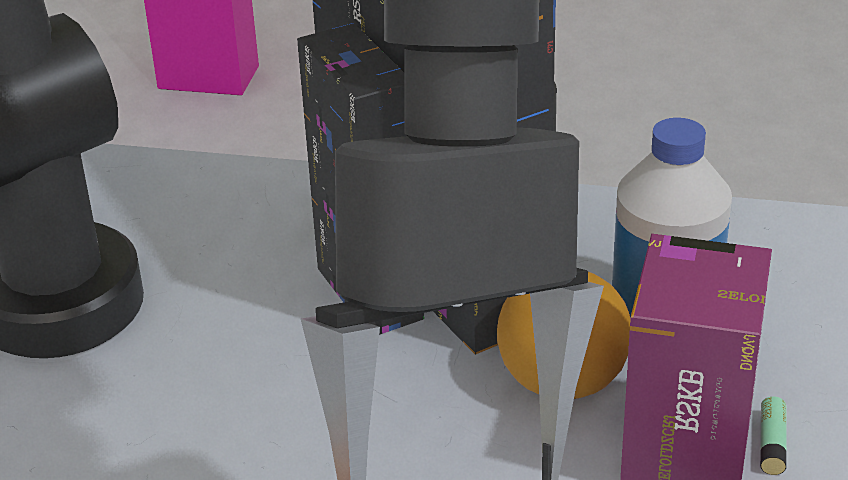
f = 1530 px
I wonder if point (800, 151) is further away from the camera than the battery at (773, 436).
[A] Yes [B] No
A
Need to know if point (169, 296) is further from the camera than the box at (693, 359).
[A] Yes [B] No
A
Depth difference? point (60, 179) vs. point (522, 248).
[A] 27.4 cm [B] 43.7 cm
A
From this vantage point, how far off is point (349, 69)?
[A] 60.8 cm [B] 42.1 cm [C] 29.2 cm [D] 87.8 cm
D
